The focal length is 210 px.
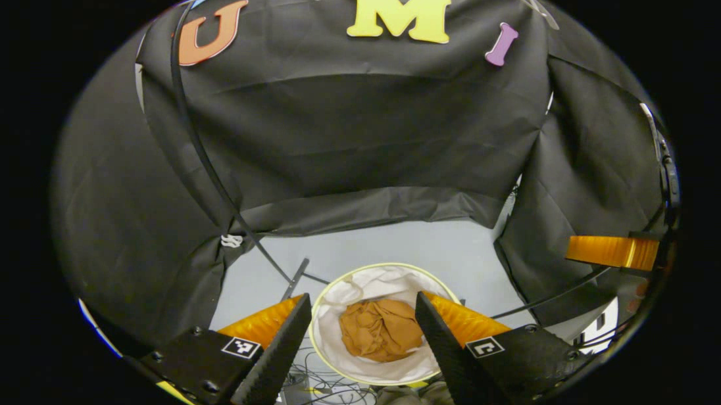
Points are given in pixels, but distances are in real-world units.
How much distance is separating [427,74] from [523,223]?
0.877 metres

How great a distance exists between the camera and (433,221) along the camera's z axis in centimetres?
126.1

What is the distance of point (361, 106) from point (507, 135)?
0.633 meters

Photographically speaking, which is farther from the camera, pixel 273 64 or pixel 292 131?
pixel 292 131

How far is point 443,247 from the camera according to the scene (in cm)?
112.5

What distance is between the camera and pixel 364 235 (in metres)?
1.224

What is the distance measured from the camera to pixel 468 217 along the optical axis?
4.108 feet

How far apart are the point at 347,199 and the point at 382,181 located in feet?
0.706

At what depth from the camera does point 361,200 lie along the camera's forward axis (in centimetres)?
102.5

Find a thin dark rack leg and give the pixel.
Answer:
(199, 157)

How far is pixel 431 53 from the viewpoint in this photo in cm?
45.6

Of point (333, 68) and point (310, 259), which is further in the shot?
point (310, 259)

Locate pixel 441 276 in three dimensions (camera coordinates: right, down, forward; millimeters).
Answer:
(428, 443, 989)

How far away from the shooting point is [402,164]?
0.817 meters

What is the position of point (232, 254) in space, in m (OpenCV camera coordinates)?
(-0.832, 0.372, 1.145)

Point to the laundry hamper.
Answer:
(326, 334)

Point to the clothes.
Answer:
(380,329)

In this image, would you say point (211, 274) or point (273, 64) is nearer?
point (273, 64)

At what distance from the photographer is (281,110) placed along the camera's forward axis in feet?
1.926

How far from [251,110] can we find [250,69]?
16.5cm
